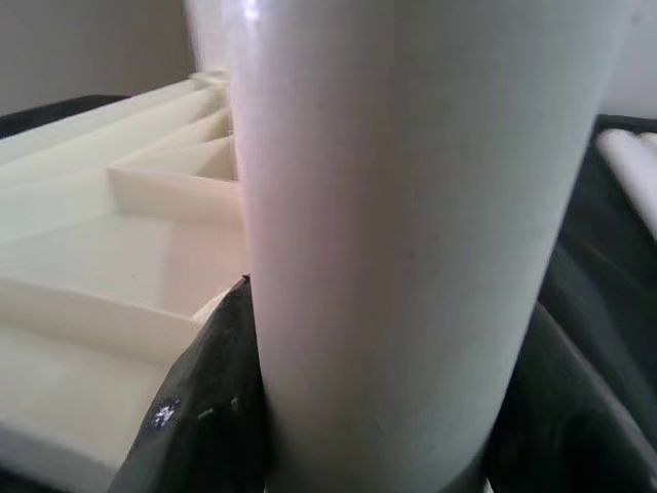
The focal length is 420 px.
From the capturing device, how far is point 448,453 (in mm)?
57

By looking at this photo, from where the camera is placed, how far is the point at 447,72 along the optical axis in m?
0.043

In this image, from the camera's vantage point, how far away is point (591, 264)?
24.6 cm

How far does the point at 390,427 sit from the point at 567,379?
0.082 feet

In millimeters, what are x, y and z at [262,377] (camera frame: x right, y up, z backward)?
(-10, -20, -61)

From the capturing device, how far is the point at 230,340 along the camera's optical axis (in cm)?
6.3

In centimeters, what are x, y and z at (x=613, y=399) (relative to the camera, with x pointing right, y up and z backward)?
(3.9, -2.2, -5.7)

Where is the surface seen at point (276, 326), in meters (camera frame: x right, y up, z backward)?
(-0.007, -0.011, -0.055)

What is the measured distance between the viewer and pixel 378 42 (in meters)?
0.043

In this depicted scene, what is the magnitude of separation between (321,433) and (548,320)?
0.127ft

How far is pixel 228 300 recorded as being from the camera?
0.071 m

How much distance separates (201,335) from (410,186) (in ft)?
0.134

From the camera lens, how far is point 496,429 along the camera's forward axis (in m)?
0.060

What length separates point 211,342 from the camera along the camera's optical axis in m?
0.063

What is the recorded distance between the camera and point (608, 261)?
0.250 meters

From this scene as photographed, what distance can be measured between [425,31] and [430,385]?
4.1cm

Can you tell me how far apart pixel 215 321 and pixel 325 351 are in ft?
0.077

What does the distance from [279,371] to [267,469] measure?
2.2 centimetres
